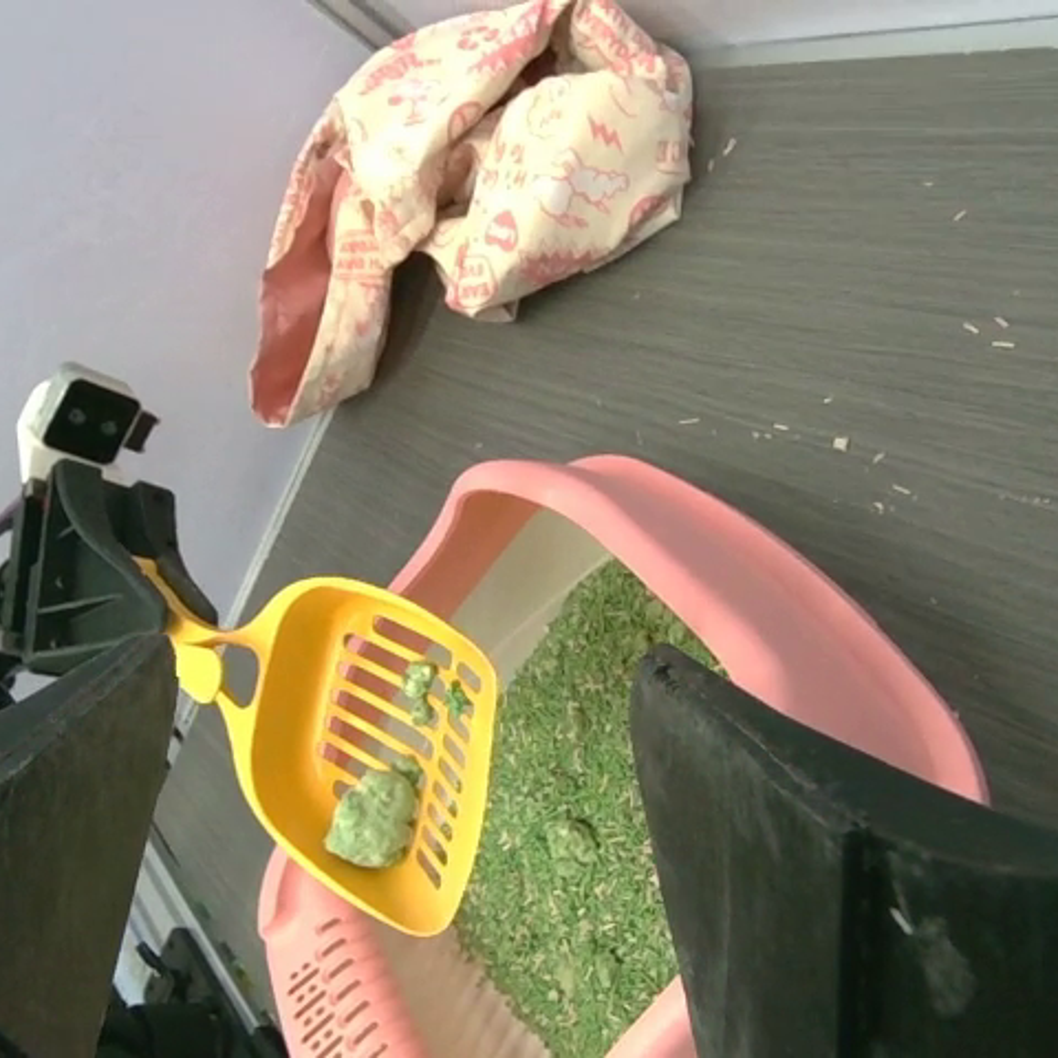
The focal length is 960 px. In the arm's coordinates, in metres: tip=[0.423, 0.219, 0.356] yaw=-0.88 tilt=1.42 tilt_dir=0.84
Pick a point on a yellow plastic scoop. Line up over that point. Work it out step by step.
Yellow plastic scoop: pixel (333, 721)
Going straight down, the gripper lands at: (1026, 879)
Gap right in the picture: about -0.162 m
Gap up in the picture: about 0.052 m
Picture right, in the arm's axes = (cos(yaw), sin(yaw)) = (cos(-0.88), sin(-0.88)) = (0.637, -0.771)
Picture up, in the arm's axes = (-sin(yaw), cos(yaw)) = (0.771, 0.637)
Move = gap right * picture right + gap up * picture up = -0.162 * (0.637, -0.771) + 0.052 * (0.771, 0.637) = (-0.063, 0.158) m
Target = tip + move = (0.423, 0.219) + (-0.063, 0.158) = (0.360, 0.377) m
Length of the move = sqrt((-0.063)^2 + 0.158^2) = 0.170 m
Lined up to begin with (within 0.02 m)? 0.170 >= 0.02, so no
